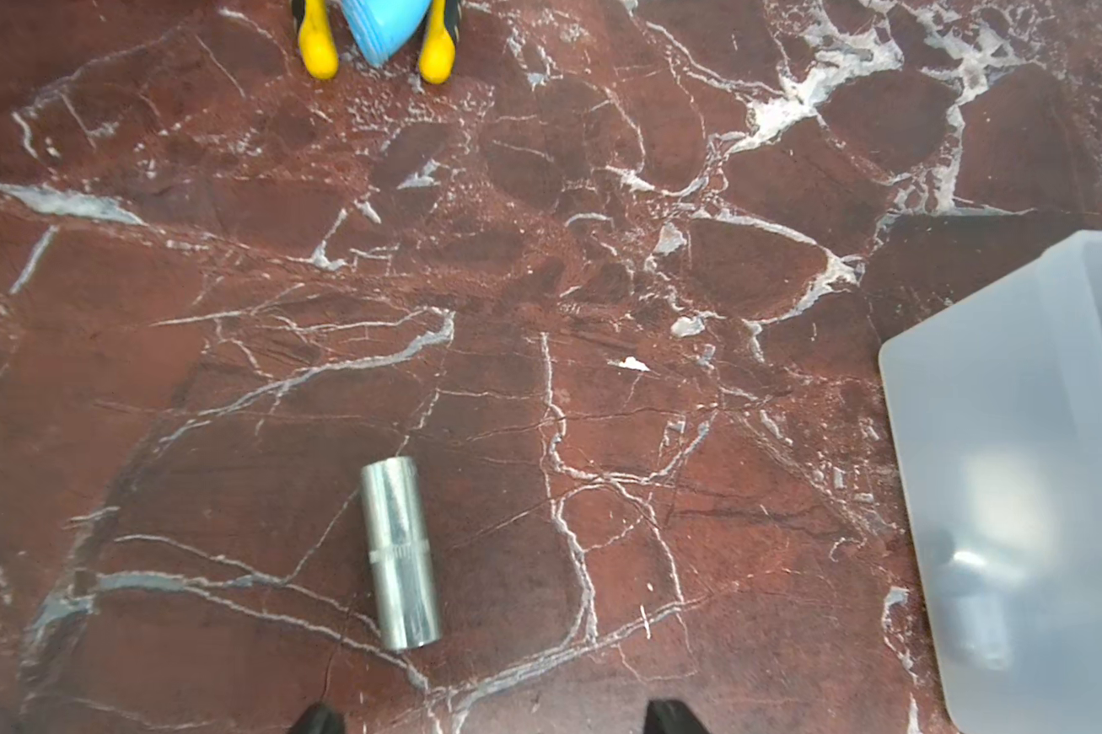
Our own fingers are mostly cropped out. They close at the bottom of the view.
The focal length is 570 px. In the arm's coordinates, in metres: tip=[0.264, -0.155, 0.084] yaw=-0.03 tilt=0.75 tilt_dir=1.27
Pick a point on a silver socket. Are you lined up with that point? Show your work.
Silver socket: at (402, 566)
Where the gripper would land if lowered straight down: (430, 653)
Offset right in the picture ≈ -0.010 m
Offset up in the picture ≈ 0.023 m
Picture right, in the arm's axes = (cos(yaw), sin(yaw)) = (cos(-0.03), sin(-0.03)) = (1.000, -0.030)
Picture up, in the arm's axes = (-sin(yaw), cos(yaw)) = (0.030, 1.000)
Move = offset right × picture right + offset up × picture up = -0.010 × (1.000, -0.030) + 0.023 × (0.030, 1.000) = (-0.009, 0.023) m
Target = tip + move = (0.264, -0.155) + (-0.009, 0.023) = (0.255, -0.132) m
Length of the move = √((-0.009)² + 0.023²) = 0.025 m
Lined up (within 0.02 m)? 0.025 ≥ 0.02, so no
